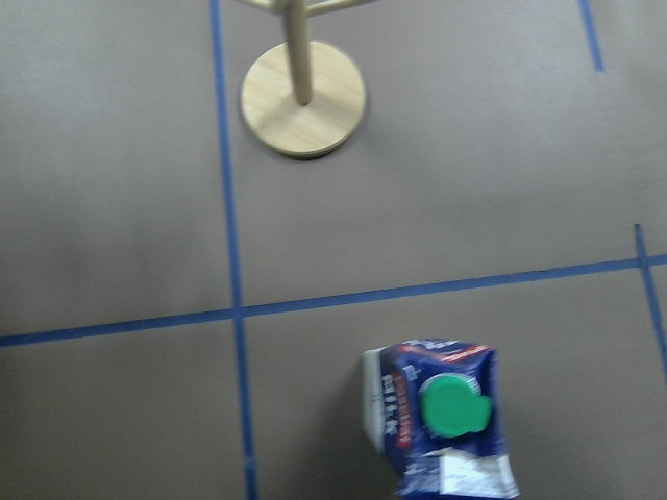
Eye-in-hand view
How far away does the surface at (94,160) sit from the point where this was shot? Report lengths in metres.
0.490 metres
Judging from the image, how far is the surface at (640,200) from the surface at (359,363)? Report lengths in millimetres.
328 millimetres
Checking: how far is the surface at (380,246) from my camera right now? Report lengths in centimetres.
47.7 centimetres
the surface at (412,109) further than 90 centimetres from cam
No
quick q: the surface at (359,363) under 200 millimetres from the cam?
No
